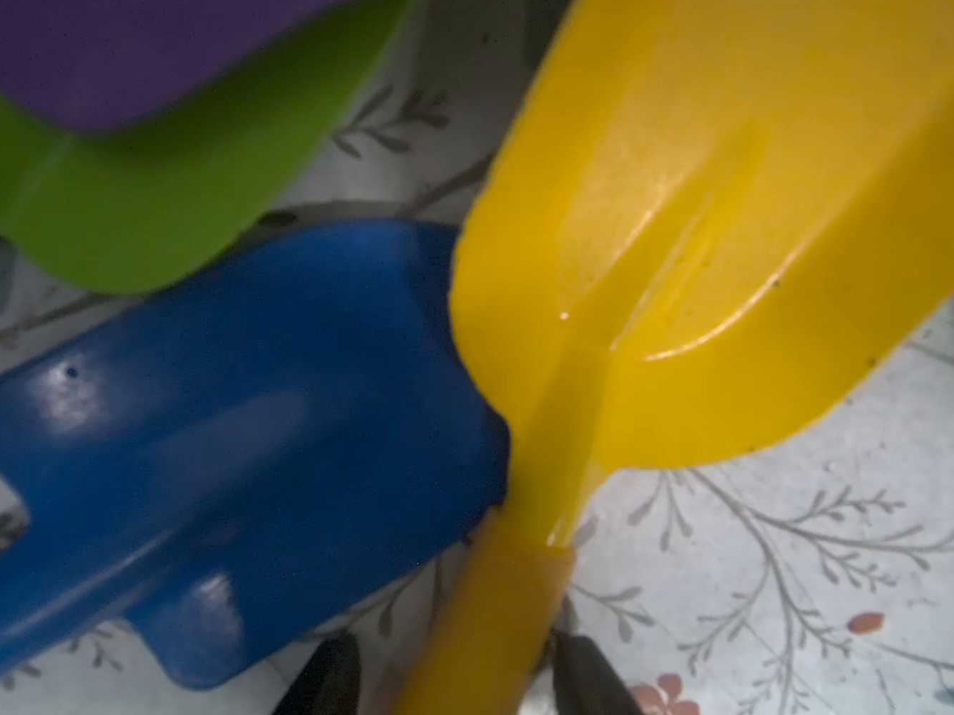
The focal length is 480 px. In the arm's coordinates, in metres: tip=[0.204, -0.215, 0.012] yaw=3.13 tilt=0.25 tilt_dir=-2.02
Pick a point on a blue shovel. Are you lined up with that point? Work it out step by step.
Blue shovel: pixel (249, 424)
Going straight down, the gripper lands at: (449, 660)
Gap right in the image ≈ -0.033 m
Gap up in the image ≈ 0.049 m
Image right, in the arm's axes = (cos(yaw), sin(yaw)) = (cos(3.13), sin(3.13)) = (-1.000, 0.012)
Image up, in the arm's axes = (-sin(yaw), cos(yaw)) = (-0.012, -1.000)
Move = gap right × image right + gap up × image up = -0.033 × (-1.000, 0.012) + 0.049 × (-0.012, -1.000) = (0.032, -0.049) m
Target = tip + move = (0.204, -0.215) + (0.032, -0.049) = (0.236, -0.264) m
Length of the move = √(0.032² + (-0.049)²) = 0.059 m
Lined up (within 0.02 m)? 0.059 ≥ 0.02, so no
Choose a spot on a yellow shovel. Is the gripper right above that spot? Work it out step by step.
Yellow shovel: pixel (695, 221)
Going straight down, the gripper lands at: (449, 660)
Gap right in the image ≈ 0.033 m
Gap up in the image ≈ 0.076 m
Image right, in the arm's axes = (cos(yaw), sin(yaw)) = (cos(3.13), sin(3.13)) = (-1.000, 0.012)
Image up, in the arm's axes = (-sin(yaw), cos(yaw)) = (-0.012, -1.000)
Move = gap right × image right + gap up × image up = 0.033 × (-1.000, 0.012) + 0.076 × (-0.012, -1.000) = (-0.034, -0.076) m
Target = tip + move = (0.204, -0.215) + (-0.034, -0.076) = (0.170, -0.291) m
Length of the move = √((-0.034)² + (-0.076)²) = 0.083 m
Lined up (within 0.02 m)? 0.083 ≥ 0.02, so no
